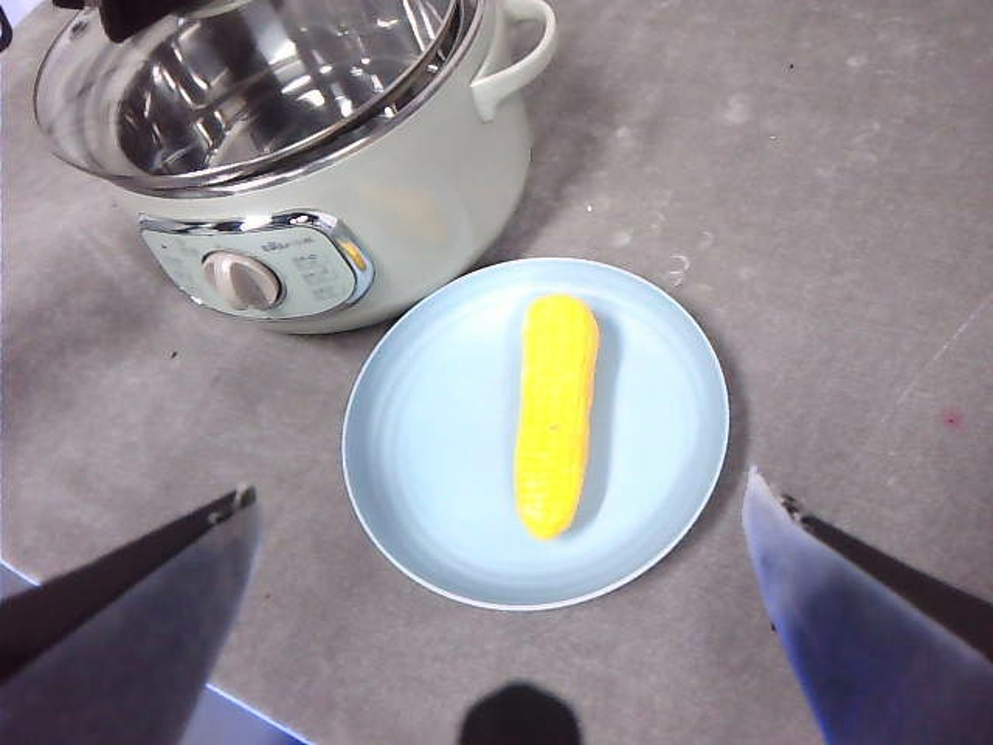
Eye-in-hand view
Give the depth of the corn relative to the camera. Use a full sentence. The camera is separated from the corn by 34.4 centimeters.
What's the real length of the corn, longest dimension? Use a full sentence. End to end, the corn spans about 12.9 centimeters.
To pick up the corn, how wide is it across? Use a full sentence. The real-world width of the corn is close to 3.5 centimeters.
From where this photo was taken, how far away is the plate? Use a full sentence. From the look of it, the plate is 37.3 centimeters from the camera.
